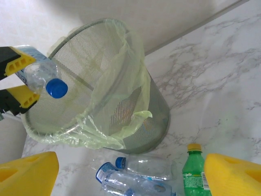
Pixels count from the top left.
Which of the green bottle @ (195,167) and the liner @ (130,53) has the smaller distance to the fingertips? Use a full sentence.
Comparing distances from the fingertips to the green bottle @ (195,167) and to the liner @ (130,53), the shorter one belongs to the liner.
